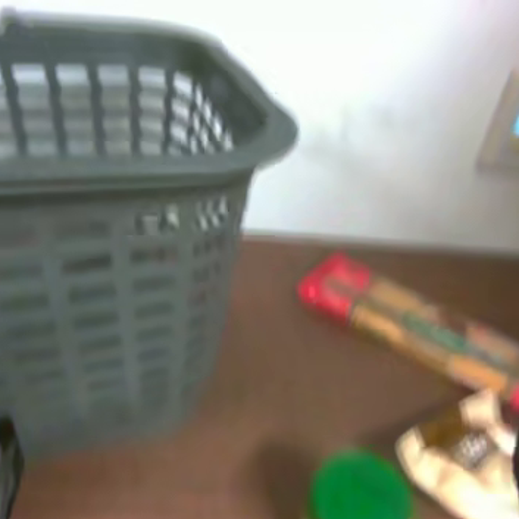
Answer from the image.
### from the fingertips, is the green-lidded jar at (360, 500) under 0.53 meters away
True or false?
true

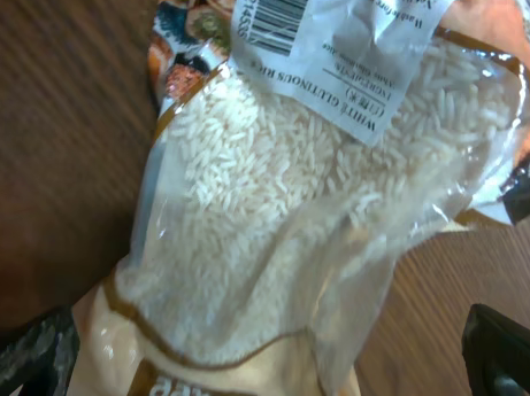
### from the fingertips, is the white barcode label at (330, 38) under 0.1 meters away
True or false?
true

